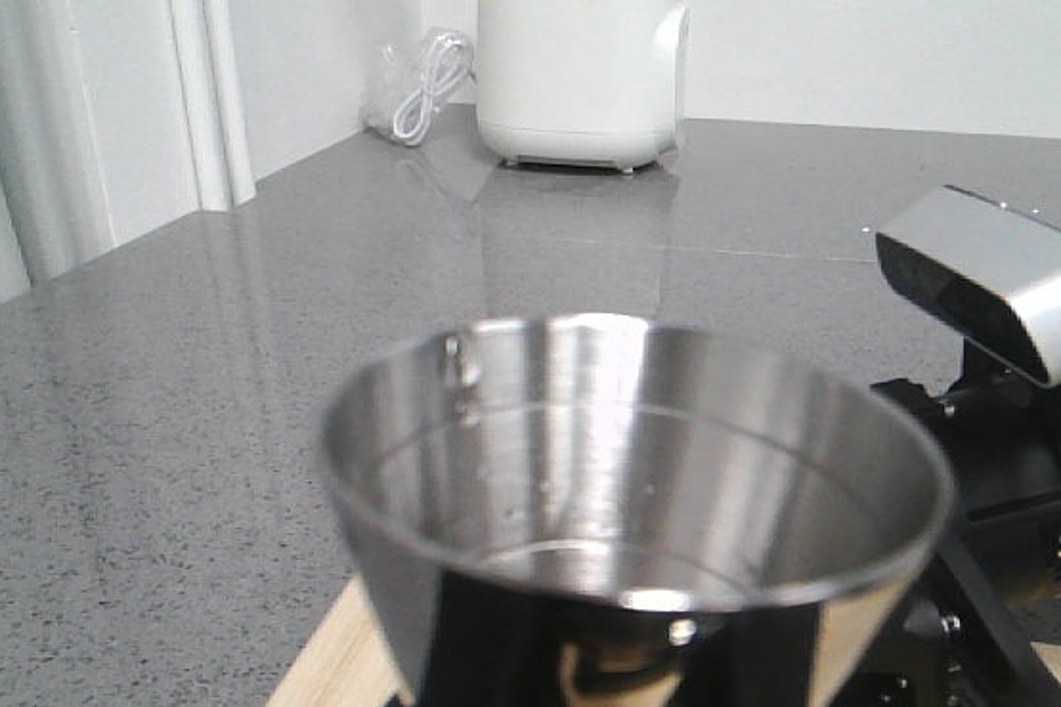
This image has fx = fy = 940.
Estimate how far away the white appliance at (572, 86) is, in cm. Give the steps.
Real size ≈ 20.2 cm
Opposite edges: (476, 86), (681, 86)
Apparent size = 681 − 476 = 205 px
Depth = focal length × real size / apparent size = 940 × 20.2 / 205 = 92.6 cm
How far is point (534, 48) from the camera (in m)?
0.888
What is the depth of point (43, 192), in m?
0.621
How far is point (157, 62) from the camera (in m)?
0.708
